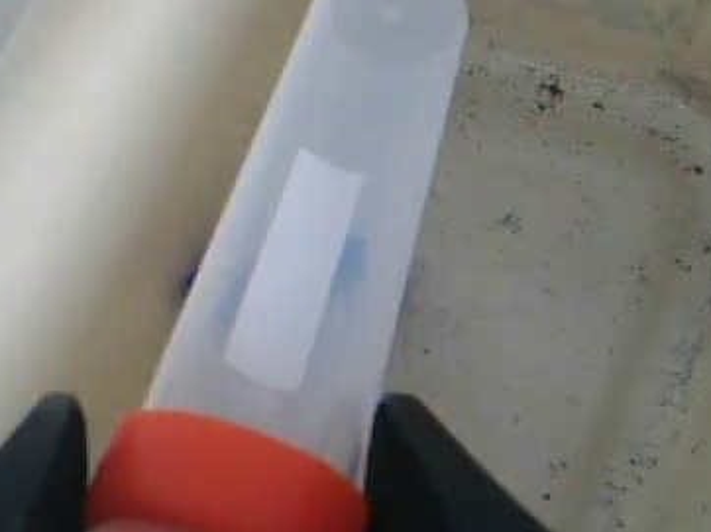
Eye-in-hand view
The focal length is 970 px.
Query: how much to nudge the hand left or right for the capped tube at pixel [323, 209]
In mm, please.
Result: right by 14
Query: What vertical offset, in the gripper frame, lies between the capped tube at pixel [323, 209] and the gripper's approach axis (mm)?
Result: up by 23
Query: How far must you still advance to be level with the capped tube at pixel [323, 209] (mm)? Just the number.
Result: 28
